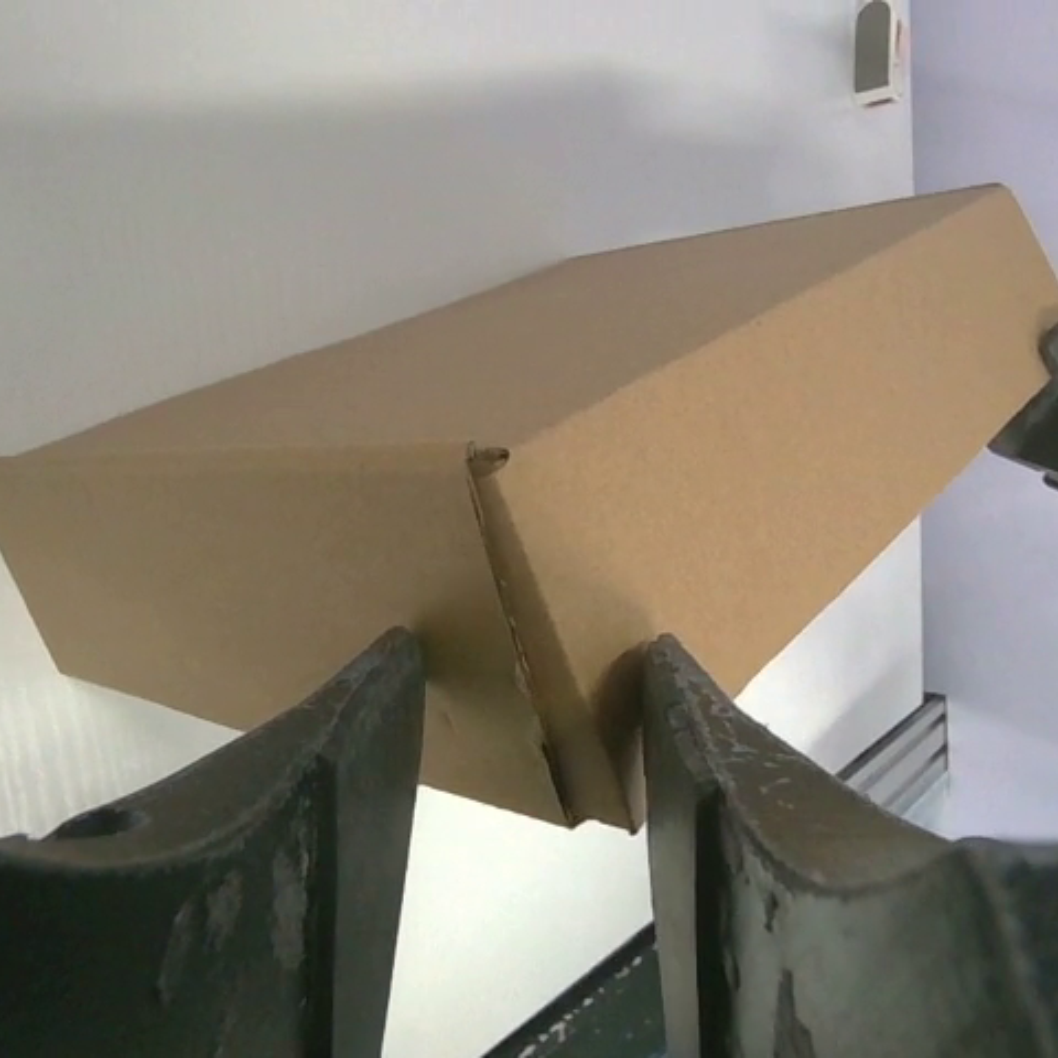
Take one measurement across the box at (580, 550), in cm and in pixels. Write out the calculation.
Real size ≈ 25.4 cm
Edges: (144, 698), (1023, 401)
Apparent size = √((1023 − 144)² + (698 − 401)²) = 928 px
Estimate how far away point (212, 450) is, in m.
0.175
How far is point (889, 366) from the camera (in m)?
0.226
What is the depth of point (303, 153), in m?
0.302
